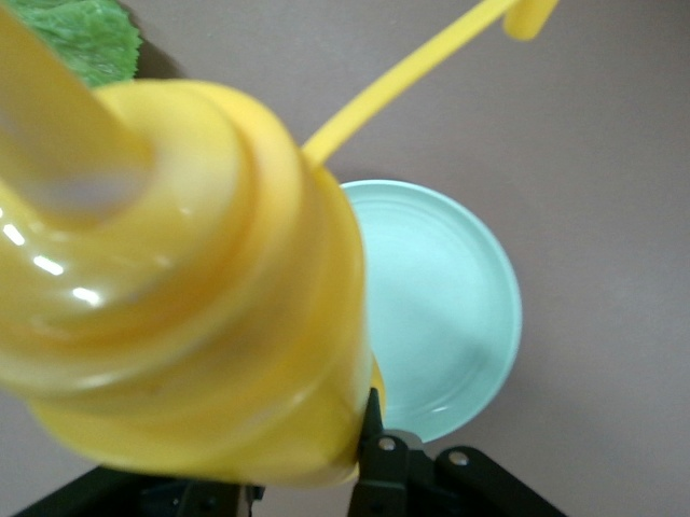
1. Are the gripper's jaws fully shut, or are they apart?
The jaws are apart, partly open around an object.
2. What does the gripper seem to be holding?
It seems to be holding a shiny yellow plastic squeeze bottle.
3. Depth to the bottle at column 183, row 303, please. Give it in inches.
About 2.3 inches
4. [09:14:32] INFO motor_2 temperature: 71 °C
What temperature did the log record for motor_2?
The log recorded 71 °C for motor_2.
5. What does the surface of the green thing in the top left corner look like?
It looks wrinkled and leafy, like lettuce.
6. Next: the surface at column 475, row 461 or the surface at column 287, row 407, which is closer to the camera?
The surface at column 287, row 407
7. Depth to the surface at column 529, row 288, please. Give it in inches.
About 12.1 inches
